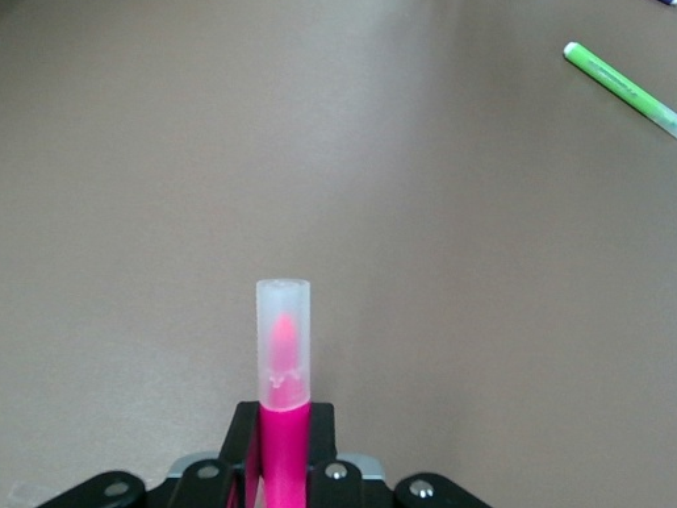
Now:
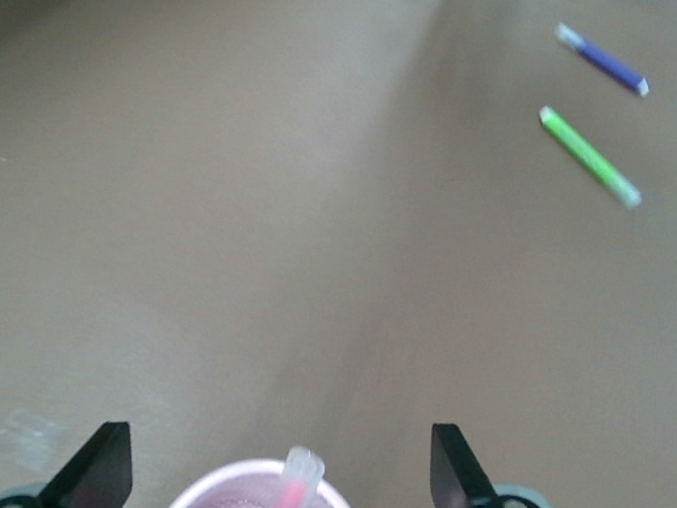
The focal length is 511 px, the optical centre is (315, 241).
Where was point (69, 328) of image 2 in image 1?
[64, 378]
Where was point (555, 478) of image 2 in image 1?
[638, 473]
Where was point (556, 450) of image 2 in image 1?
[635, 440]
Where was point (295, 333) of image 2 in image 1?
[319, 346]
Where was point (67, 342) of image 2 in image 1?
[65, 395]
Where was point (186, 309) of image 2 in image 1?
[193, 337]
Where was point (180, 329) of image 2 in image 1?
[190, 361]
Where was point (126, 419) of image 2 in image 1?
[140, 473]
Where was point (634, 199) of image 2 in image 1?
out of view
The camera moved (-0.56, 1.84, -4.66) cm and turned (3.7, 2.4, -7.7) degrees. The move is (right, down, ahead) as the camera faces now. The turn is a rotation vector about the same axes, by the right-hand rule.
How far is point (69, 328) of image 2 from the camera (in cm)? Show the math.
In image 1: (64, 378)
Lens distortion: small
With the camera's turn undone = (64, 378) rotated by (-3.7, -2.4, 7.7) degrees = (13, 379)
Disparity in x = 13 - 69 = -56 px
Pixels from centre = 13 - 315 = -302 px
Depth = (focal length × move right - pixels from centre × move ahead) / disparity = (511 × (-0.56) - (-302) × (-4.66)) / (-56) = (-286.16 - 1407.32) / (-56) = -1693.48 / (-56) = 30.2 cm
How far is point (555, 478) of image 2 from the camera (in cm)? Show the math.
In image 1: (638, 473)
Lens distortion: small
With the camera's turn undone = (638, 473) rotated by (-3.7, -2.4, 7.7) degrees = (583, 549)
Disparity in y = 549 - 478 = 71 px
Pixels from centre = 549 - 241 = 308 px
Depth = (focal length × move down - pixels from centre × move ahead) / disparity = (511 × 1.84 - 308 × (-4.66)) / 71 = (940.24 - (-1435.28)) / 71 = 2375.52 / 71 = 33.5 cm
